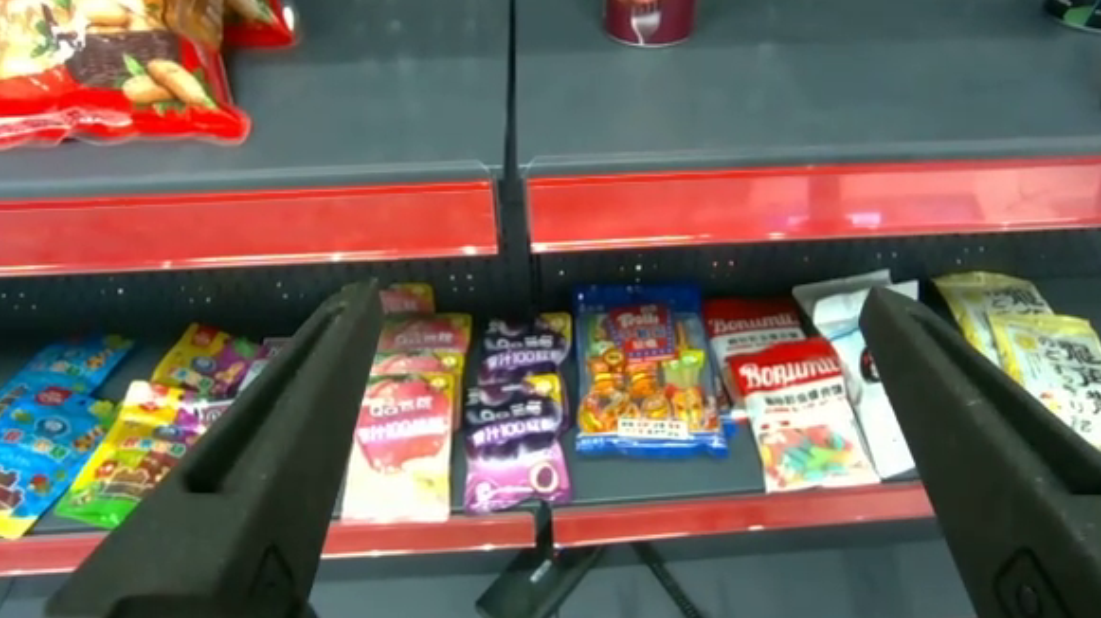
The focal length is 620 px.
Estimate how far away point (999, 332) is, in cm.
71.1
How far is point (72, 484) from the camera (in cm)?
66.2
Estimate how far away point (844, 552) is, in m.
0.933
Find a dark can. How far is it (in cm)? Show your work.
Location: (649, 12)
Endpoints: (605, 14), (694, 14)
Apparent span = 694 - 605 = 89 px
Real span ≈ 5.9 cm
Distance from the camera = focal length * real span / apparent span = 620 * 5.9 / 89 = 41.1 cm
